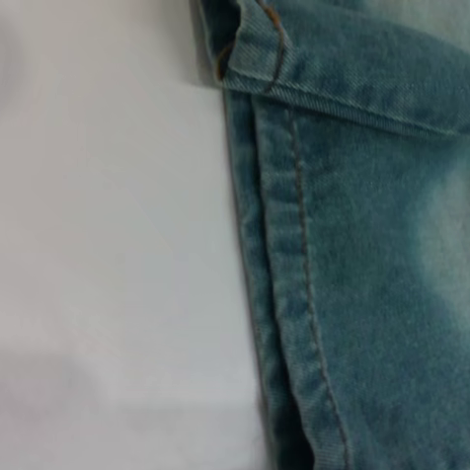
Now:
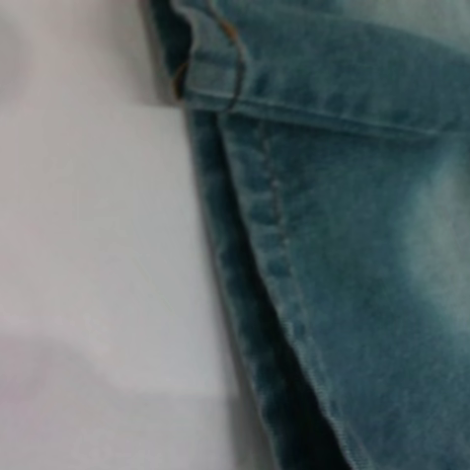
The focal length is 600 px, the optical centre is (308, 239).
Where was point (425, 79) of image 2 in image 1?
[447, 80]
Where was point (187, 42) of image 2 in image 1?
[234, 24]
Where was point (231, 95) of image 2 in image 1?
[270, 78]
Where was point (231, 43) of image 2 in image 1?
[274, 28]
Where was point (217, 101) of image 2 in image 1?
[256, 83]
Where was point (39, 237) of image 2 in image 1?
[86, 193]
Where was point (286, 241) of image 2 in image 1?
[307, 219]
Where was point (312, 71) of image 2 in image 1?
[345, 61]
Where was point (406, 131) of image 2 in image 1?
[426, 129]
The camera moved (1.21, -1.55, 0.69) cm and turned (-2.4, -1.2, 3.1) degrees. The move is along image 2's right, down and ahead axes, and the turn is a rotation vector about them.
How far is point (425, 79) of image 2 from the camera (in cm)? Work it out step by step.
Match in image 1: (447, 80)
Lens distortion: small
With the camera's turn undone = (447, 80) rotated by (2.4, 1.2, -3.1) degrees = (452, 44)
Parallax in y = 44 - 79 = -35 px
Pixels from centre = 44 - 239 = -195 px
Depth = (focal length × move down - pixels from centre × move ahead) / parallax = (600 × (-1.55) - (-195) × 0.69) / (-35) = (-930 - (-134.55)) / (-35) = -795.45 / (-35) = 22.7 cm
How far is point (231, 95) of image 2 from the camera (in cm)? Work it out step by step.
Match in image 1: (270, 78)
Lens distortion: small
With the camera's turn undone = (270, 78) rotated by (2.4, 1.2, -3.1) degrees = (273, 53)
Parallax in x = 273 - 231 = 42 px
Pixels from centre = 273 - 308 = -35 px
Depth = (focal length × move right - pixels from centre × move ahead) / parallax = (600 × 1.21 - (-35) × 0.69) / 42 = (726 - (-24.15)) / 42 = 750.15 / 42 = 17.9 cm
